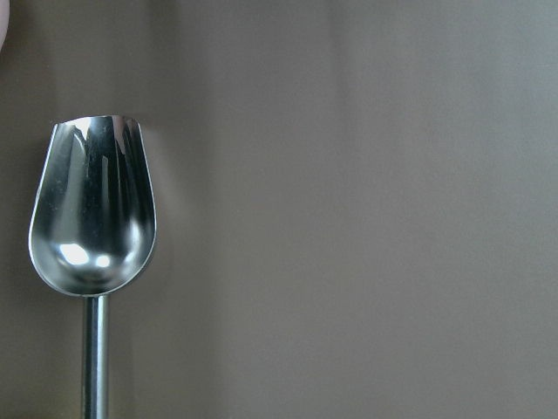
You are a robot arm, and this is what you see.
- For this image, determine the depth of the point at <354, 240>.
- approximately 0.346 m
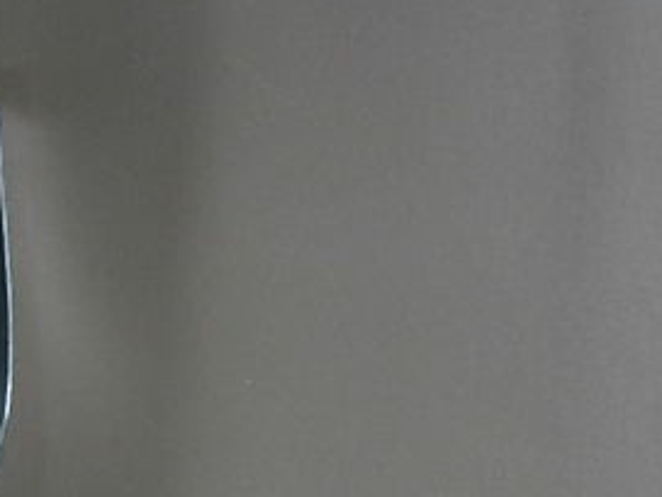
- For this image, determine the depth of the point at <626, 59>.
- approximately 0.337 m
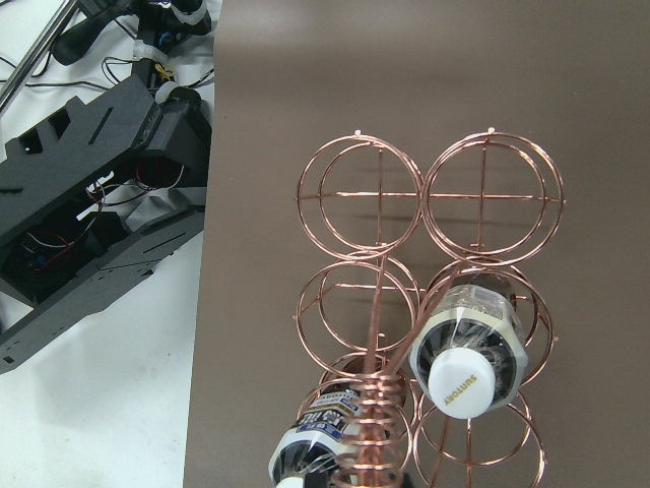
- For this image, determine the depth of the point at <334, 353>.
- approximately 0.481 m
